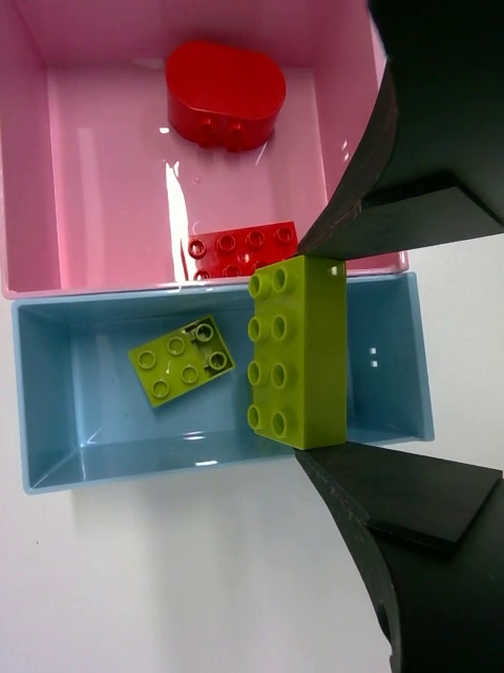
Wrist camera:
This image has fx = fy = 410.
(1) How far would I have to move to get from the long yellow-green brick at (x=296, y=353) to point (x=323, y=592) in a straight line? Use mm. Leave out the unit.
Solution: 180
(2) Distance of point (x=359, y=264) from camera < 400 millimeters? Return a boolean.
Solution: True
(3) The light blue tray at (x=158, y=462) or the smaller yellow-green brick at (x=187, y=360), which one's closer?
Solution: light blue tray
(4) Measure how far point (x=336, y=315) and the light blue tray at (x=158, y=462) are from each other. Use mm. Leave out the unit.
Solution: 100
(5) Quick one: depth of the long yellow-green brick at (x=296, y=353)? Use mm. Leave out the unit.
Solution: 134
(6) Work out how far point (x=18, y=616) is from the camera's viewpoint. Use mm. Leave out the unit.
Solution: 214
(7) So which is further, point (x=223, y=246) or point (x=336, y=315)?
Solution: point (x=223, y=246)
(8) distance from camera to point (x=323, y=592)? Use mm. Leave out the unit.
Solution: 238
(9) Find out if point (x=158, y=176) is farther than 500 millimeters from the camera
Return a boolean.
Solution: False
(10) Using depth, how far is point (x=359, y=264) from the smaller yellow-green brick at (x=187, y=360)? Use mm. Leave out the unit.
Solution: 98
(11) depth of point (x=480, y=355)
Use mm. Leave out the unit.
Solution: 263
